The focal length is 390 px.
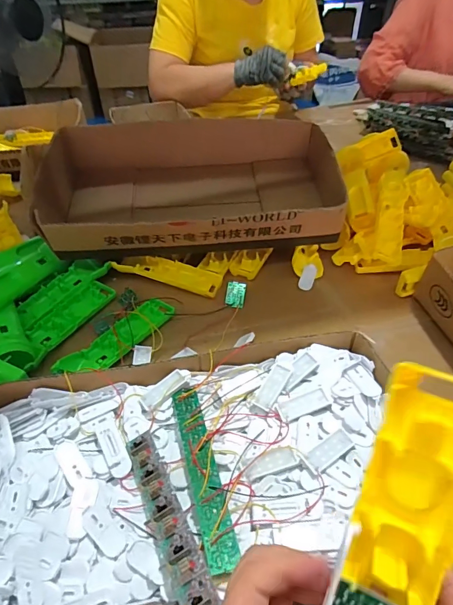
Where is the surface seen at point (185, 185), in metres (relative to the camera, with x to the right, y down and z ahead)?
(-0.069, -0.194, 0.650)

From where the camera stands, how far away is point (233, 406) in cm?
40.1

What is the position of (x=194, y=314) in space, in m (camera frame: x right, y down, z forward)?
(-0.044, 0.016, 0.542)

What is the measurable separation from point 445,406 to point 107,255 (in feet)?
1.731

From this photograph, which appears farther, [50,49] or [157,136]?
[50,49]

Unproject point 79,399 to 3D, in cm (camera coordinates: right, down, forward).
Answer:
(-15.3, 10.0, 40.7)

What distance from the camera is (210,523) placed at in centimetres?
31.2

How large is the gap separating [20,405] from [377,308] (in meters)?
0.458

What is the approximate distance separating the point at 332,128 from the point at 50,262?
81.6 centimetres

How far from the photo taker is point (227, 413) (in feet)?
1.298

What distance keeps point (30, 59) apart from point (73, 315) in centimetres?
152.3

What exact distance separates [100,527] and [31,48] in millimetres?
1860

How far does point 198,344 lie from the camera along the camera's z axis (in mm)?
508

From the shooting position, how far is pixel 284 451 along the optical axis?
360 mm

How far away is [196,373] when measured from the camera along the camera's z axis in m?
0.429

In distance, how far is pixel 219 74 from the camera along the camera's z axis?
0.926 meters

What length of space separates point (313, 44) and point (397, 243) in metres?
0.843

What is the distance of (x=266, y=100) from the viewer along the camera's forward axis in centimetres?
108.3

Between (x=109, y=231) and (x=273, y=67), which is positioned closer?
(x=109, y=231)

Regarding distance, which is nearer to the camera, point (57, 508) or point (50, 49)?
point (57, 508)

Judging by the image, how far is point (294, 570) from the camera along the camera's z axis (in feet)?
0.610

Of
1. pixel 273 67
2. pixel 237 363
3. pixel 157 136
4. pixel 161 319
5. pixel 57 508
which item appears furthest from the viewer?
pixel 273 67

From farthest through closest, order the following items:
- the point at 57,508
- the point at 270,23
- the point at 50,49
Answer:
the point at 50,49
the point at 270,23
the point at 57,508
